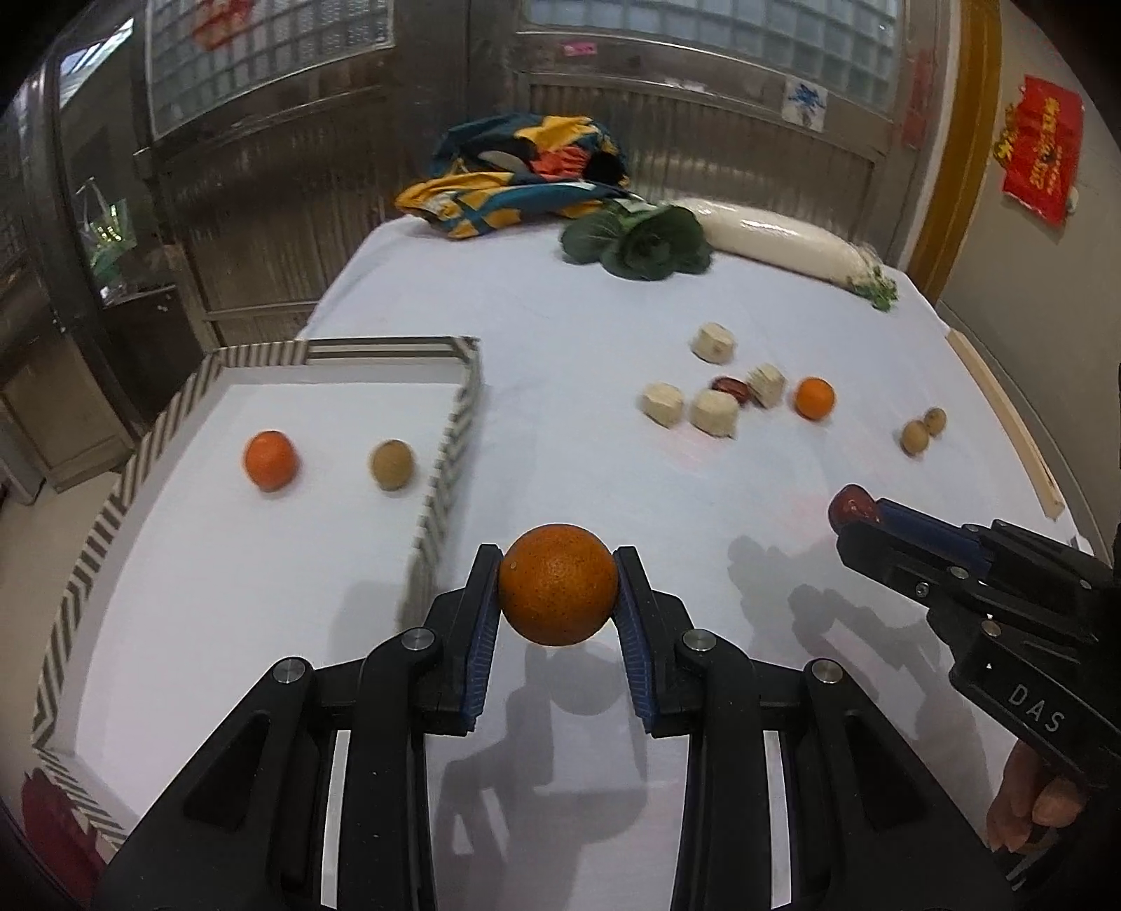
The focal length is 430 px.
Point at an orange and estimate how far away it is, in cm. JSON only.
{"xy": [558, 577], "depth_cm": 9.8}
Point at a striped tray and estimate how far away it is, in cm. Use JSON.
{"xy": [200, 432], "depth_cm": 24.6}
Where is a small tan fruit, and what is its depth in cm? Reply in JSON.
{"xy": [912, 438], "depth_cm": 24.9}
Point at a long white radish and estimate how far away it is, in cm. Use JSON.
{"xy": [772, 238], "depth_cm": 43.4}
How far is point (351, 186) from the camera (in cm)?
60.8
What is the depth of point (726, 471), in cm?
24.2
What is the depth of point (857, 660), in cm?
16.2
